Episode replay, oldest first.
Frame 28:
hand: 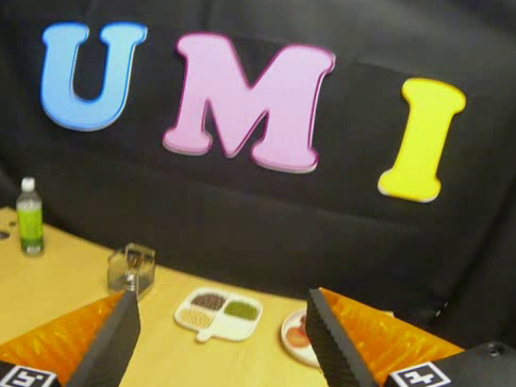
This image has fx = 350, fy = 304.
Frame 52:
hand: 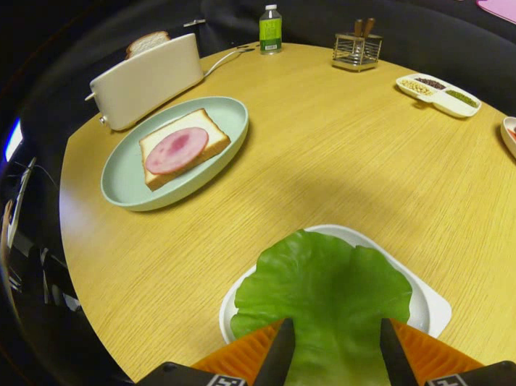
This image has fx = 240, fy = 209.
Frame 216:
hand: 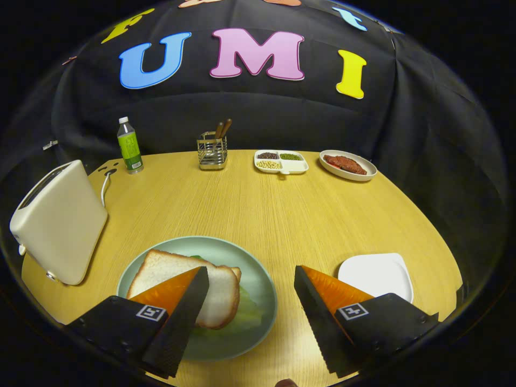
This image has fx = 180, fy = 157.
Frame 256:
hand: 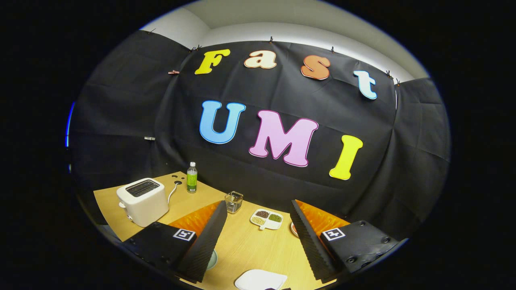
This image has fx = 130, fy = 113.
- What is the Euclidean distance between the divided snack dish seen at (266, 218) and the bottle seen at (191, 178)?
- 46.8cm
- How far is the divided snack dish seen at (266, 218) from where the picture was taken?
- 55.9cm
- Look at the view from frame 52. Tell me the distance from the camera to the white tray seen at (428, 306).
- 12.9cm
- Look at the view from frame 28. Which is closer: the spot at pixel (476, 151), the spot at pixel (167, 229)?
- The spot at pixel (476, 151)
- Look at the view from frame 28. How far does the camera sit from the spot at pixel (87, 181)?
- 82.4cm
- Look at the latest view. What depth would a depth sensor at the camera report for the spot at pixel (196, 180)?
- 67.7cm
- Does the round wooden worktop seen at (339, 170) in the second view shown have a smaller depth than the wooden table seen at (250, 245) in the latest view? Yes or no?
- Yes
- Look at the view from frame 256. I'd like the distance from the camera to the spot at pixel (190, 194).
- 64.7cm
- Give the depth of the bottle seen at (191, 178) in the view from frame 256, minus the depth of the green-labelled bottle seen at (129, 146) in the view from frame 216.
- 22.2cm
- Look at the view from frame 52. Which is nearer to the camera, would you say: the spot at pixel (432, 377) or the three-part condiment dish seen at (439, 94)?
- The spot at pixel (432, 377)
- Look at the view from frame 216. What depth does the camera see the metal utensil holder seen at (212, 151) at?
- 46.0cm
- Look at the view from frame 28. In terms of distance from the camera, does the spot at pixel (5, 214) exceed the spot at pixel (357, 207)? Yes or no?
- Yes
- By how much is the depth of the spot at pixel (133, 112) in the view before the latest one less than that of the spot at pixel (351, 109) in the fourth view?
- 9.8cm
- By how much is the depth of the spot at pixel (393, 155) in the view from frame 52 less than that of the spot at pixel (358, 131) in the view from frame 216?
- 41.7cm
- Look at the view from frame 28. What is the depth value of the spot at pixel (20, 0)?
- 70.4cm
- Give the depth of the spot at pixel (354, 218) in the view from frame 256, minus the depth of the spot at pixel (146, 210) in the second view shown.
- 39.8cm
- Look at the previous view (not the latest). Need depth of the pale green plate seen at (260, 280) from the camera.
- 18.9cm
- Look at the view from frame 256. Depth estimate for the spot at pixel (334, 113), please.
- 63.8cm
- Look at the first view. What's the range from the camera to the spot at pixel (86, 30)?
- 70.6cm
